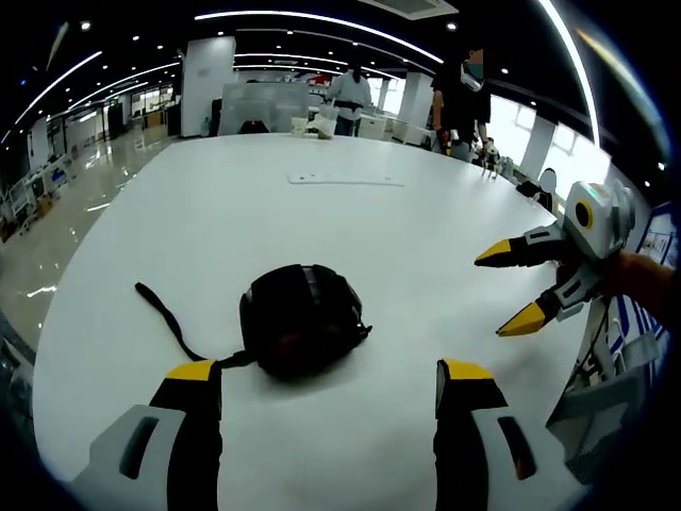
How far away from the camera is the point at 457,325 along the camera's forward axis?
237 mm

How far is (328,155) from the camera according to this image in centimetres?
67.2

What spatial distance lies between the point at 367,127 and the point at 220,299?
3884 millimetres

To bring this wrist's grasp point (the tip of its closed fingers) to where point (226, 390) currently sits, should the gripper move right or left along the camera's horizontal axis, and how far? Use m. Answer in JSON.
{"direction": "left", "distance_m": 0.095}

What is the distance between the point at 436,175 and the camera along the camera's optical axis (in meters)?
0.754

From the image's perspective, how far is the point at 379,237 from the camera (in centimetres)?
34.9

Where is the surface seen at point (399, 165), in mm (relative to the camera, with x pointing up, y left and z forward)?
(337, -233, 737)

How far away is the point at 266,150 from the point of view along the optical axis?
2.117 ft

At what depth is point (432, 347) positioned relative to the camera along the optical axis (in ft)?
0.694

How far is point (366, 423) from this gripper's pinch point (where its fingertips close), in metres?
0.086

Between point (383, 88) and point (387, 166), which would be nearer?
point (387, 166)

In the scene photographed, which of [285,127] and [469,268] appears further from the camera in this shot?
[285,127]

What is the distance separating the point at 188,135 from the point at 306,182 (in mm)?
5563

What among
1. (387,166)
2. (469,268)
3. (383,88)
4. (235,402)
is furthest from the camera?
(383,88)

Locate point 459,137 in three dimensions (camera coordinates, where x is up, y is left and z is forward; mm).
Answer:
(859, -882, 1248)

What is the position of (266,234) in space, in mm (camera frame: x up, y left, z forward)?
(35, 97, 312)

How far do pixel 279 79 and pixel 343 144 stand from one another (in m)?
6.236

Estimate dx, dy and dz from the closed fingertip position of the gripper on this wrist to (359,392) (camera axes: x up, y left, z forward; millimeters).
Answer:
(-56, -18, 54)

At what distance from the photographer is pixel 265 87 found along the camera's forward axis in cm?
84.9

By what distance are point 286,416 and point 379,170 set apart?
2.113 feet

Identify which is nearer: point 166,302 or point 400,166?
point 166,302

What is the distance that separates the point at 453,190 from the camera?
66.1 centimetres

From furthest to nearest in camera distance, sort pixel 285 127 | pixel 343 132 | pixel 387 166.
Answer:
pixel 343 132
pixel 285 127
pixel 387 166

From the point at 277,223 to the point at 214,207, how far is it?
0.424ft

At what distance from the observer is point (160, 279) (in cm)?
21.6

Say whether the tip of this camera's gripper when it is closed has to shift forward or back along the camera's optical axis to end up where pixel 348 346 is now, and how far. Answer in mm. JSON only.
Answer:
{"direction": "forward", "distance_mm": 61}

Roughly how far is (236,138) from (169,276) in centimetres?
77.9
